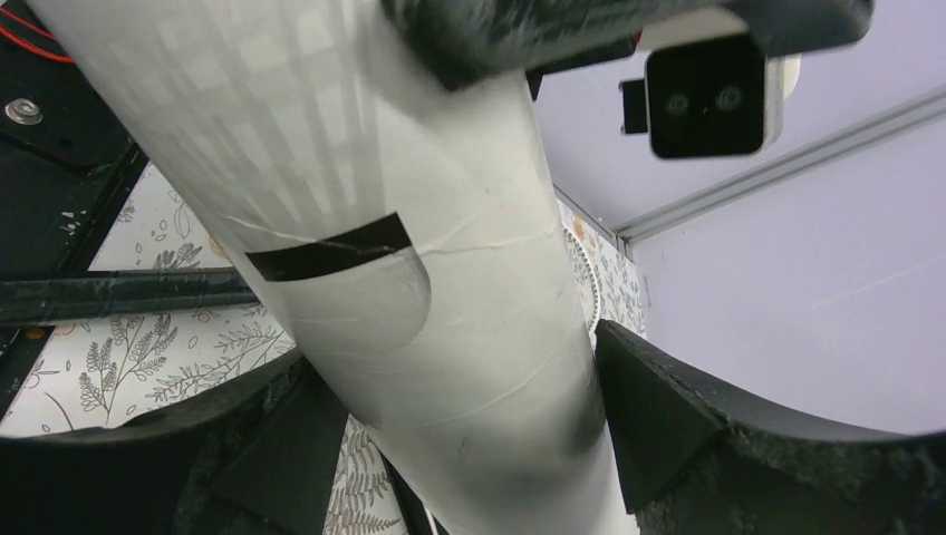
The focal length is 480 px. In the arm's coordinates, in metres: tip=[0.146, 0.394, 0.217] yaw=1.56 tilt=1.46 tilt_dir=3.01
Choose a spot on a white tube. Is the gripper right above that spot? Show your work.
White tube: pixel (307, 138)
Spot straight below the gripper: (213, 435)
Offset right in the picture ≈ -0.082 m (measured parallel to the ground, though from here the point appears right of the landing spot)
Offset up in the picture ≈ -0.016 m (measured parallel to the ground, though from here the point appears above the landing spot)
Picture right, in the arm's axes = (cos(yaw), sin(yaw)) = (cos(1.56), sin(1.56)) = (0.011, 1.000)
Picture up, in the arm's axes = (-sin(yaw), cos(yaw)) = (-1.000, 0.011)
Move = offset right * picture right + offset up * picture up = -0.082 * (0.011, 1.000) + (-0.016) * (-1.000, 0.011) = (0.015, -0.082) m
Target = tip + move = (0.146, 0.394) + (0.015, -0.082) = (0.161, 0.312) m
Distance to move = sqrt(0.015^2 + (-0.082)^2) = 0.083 m
Lined up (within 0.02 m)? 0.083 >= 0.02, so no
